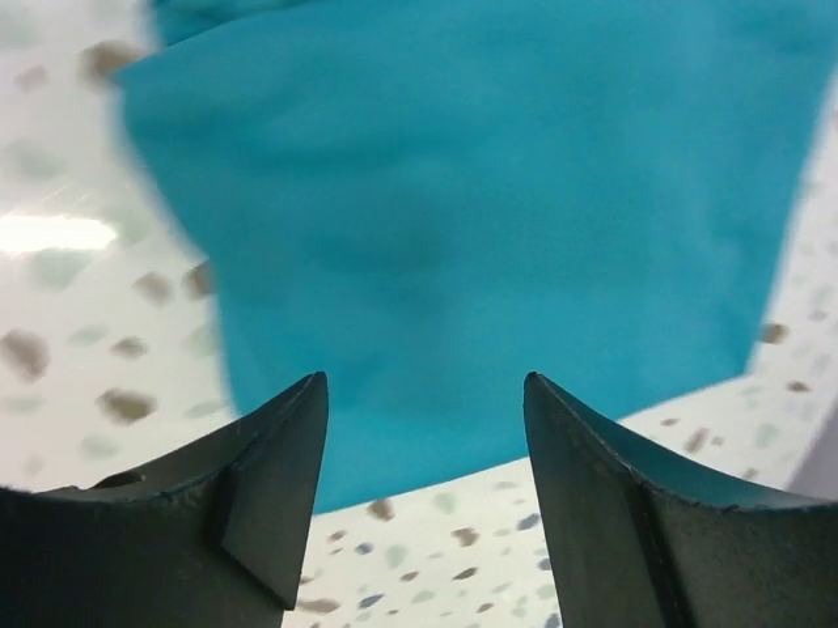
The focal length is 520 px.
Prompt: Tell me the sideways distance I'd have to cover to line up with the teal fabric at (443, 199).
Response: 0.3in to the right

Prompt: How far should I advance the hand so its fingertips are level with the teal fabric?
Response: 3.3in

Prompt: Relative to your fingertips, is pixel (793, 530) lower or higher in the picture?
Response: lower

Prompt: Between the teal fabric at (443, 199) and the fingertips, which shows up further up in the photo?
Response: the teal fabric at (443, 199)

